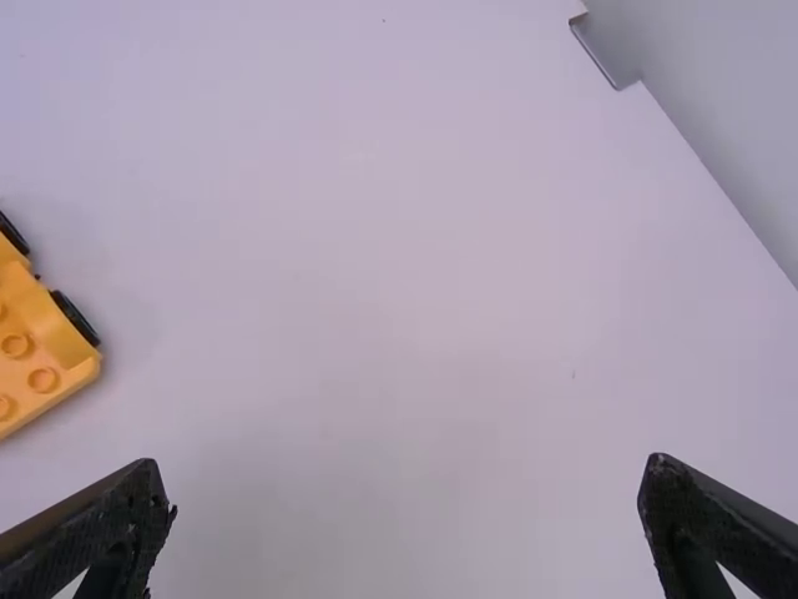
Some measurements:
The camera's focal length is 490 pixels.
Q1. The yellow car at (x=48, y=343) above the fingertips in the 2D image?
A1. Yes.

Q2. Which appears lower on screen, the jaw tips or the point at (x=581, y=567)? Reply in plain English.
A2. The point at (x=581, y=567) is lower in the photo.

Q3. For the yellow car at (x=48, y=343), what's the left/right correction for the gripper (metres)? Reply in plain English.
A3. Measured left/right from the fingertips, the yellow car at (x=48, y=343) sits 0.127 metres left.

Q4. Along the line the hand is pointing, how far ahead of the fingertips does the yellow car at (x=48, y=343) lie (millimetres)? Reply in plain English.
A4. The yellow car at (x=48, y=343) lies ahead of the gripper tips, along the gripper axis, by 79 millimetres.

